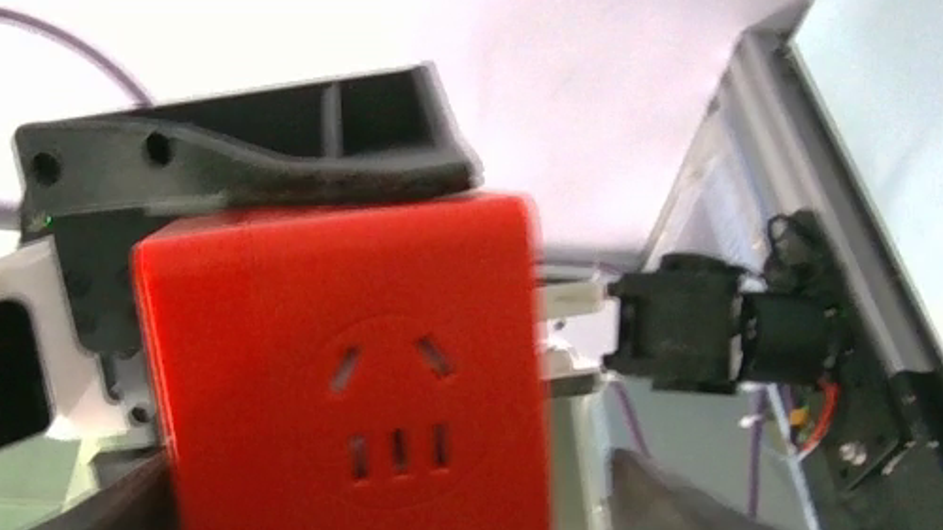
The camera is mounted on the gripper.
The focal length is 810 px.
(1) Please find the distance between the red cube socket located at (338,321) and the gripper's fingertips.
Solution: Roughly 4.2 centimetres.
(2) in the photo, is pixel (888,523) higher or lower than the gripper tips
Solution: Lower.
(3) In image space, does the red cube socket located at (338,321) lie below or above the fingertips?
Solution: Above.
